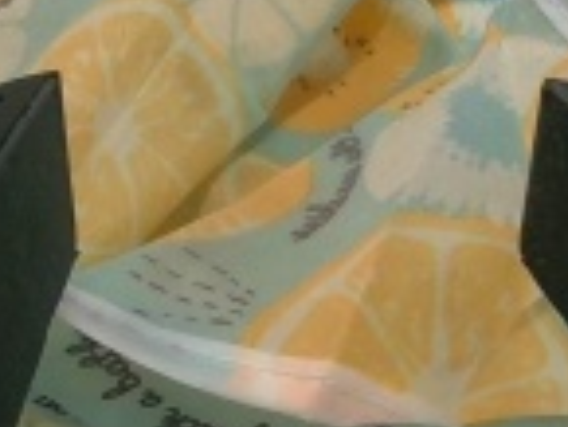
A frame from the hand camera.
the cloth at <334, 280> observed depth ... 12.0 centimeters
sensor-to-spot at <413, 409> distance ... 11.5 centimeters
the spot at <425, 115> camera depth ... 14.2 centimeters
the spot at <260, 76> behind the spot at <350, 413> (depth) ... 5.5 centimeters
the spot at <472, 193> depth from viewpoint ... 12.7 centimeters
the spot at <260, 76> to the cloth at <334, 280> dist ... 6.0 centimeters
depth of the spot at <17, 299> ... 8.5 centimeters
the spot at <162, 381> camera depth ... 11.1 centimeters
